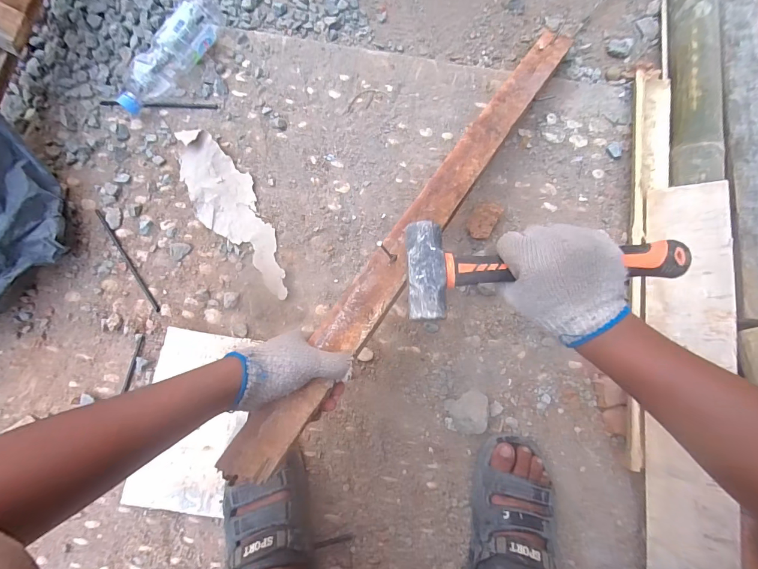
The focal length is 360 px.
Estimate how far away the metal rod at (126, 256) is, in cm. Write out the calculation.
Edge pixels: (96, 209), (159, 312)
Actual size: about 20.3 cm
Size in the image = sqrt((159 - 96)^2 + (312 - 209)^2) = 121 px
Distance = focal length * actual size / size in the image = 360 * 20.3 / 121 = 60.4 cm
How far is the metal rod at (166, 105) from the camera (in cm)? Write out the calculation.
Edge pixels: (99, 103), (219, 106)
Actual size: about 21.6 cm
Size in the image = sqrt((219 - 99)^2 + (106 - 103)^2) = 120 px
Distance = focal length * actual size / size in the image = 360 * 21.6 / 120 = 64.8 cm
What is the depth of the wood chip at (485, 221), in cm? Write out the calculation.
Edge pixels: (492, 202), (474, 239)
Actual size: about 6.8 cm
Size in the image = sqrt((492 - 474)^2 + (239 - 202)^2) = 41 px
Distance = focal length * actual size / size in the image = 360 * 6.8 / 41 = 59.7 cm
